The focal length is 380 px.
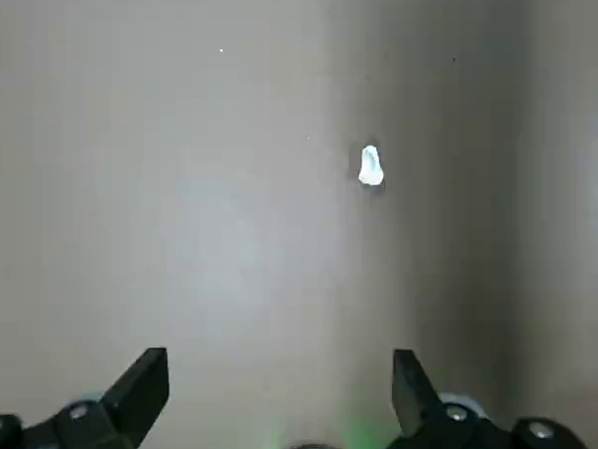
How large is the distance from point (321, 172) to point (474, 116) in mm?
239

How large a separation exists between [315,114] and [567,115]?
0.371 meters

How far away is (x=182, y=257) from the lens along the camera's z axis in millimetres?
617

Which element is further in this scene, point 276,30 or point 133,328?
point 133,328

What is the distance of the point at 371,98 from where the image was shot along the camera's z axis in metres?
0.559

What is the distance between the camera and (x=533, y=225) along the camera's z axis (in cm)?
59.3

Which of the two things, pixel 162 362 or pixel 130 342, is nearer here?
pixel 162 362

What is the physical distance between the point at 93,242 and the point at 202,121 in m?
0.266

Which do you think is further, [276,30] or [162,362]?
[276,30]

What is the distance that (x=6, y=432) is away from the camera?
9.1 cm

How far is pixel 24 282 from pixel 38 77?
12.91 inches

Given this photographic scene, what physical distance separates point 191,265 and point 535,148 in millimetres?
561

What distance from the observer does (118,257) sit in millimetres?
619

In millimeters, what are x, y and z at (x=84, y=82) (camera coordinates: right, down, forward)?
(-314, -208, 561)

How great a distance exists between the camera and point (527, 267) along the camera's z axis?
0.608 meters

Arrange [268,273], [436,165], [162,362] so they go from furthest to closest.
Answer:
[268,273], [436,165], [162,362]

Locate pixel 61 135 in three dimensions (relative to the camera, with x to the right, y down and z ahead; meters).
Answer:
(-0.358, -0.135, 0.579)

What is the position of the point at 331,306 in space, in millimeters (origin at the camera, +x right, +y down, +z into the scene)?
(54, 136, 631)

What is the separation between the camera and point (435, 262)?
0.610 m

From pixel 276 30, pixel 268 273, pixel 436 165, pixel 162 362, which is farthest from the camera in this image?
pixel 268 273

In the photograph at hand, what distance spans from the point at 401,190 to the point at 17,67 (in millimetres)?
593

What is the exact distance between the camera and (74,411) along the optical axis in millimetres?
96

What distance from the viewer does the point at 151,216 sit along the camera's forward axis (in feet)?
1.979
